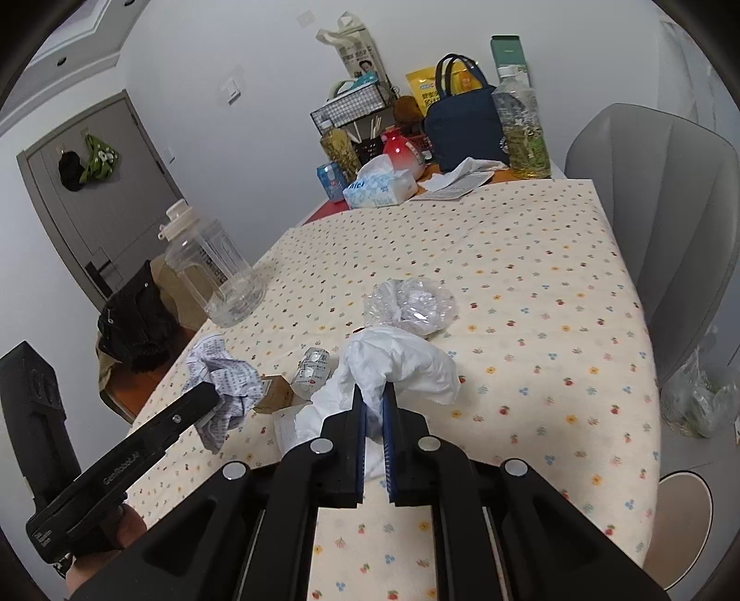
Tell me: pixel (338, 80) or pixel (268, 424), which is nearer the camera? Pixel (268, 424).
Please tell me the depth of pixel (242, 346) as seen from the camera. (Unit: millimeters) Approximately 392 millimetres.
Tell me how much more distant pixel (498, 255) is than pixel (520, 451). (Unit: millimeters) Approximately 158 millimetres.
